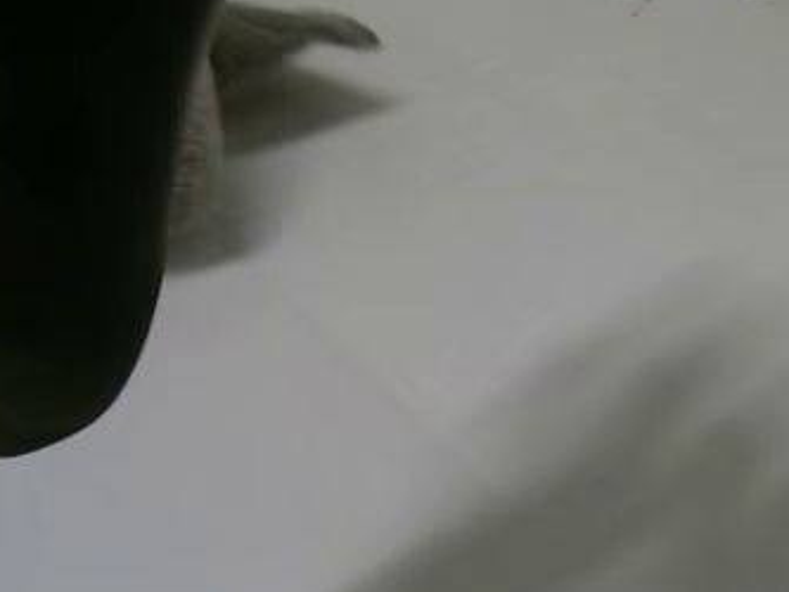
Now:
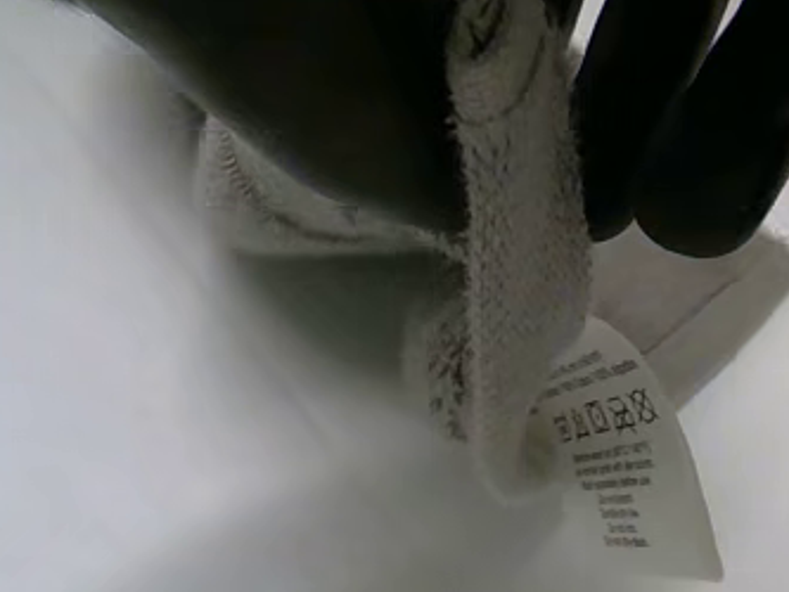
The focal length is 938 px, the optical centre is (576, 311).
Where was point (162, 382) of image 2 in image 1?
[326, 477]
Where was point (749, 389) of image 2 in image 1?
out of view
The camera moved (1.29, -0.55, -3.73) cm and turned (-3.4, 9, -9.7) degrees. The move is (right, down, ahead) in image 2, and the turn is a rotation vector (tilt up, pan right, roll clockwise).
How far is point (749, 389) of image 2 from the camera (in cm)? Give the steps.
In image 1: out of view, so can't triangulate
Depth by eye ≈ 35.4 cm
